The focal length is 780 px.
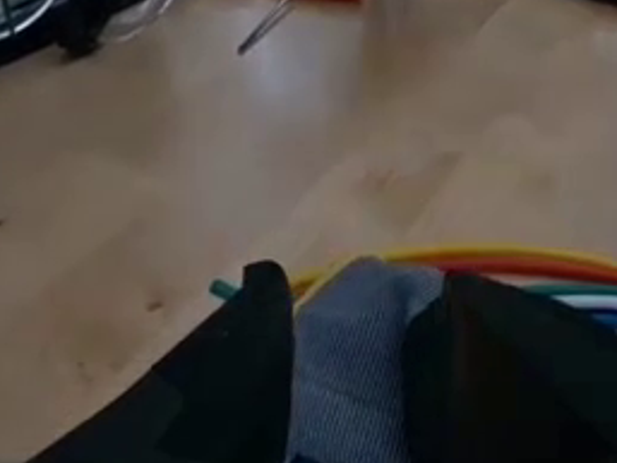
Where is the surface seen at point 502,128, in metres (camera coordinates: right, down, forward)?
(0.095, -0.051, 0.378)

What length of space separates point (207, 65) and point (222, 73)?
1.1 centimetres

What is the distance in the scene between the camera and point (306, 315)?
0.718 feet

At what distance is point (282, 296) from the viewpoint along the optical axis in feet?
0.317

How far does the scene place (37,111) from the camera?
34.2 centimetres

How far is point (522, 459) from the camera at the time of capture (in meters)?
0.080

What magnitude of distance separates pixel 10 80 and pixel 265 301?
309mm

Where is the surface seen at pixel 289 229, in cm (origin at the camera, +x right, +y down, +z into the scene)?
(-0.7, -0.1, 29.7)

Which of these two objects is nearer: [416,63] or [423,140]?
[423,140]

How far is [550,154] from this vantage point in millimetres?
363

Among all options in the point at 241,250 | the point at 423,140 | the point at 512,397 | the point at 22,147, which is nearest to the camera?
the point at 512,397

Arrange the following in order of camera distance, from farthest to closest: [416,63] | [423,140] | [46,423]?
[416,63] → [423,140] → [46,423]

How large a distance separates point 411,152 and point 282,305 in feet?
0.871

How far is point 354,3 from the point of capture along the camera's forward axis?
0.479 meters

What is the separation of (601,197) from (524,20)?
19.1 cm

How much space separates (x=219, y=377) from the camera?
0.073m

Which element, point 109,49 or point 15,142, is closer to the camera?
point 15,142

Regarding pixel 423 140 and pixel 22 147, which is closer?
pixel 22 147

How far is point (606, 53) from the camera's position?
461 millimetres

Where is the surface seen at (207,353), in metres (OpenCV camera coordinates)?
(-0.010, 0.012, 0.079)

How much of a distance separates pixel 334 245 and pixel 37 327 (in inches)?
4.30

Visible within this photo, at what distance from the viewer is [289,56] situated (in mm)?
411

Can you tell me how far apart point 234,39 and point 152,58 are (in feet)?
0.168
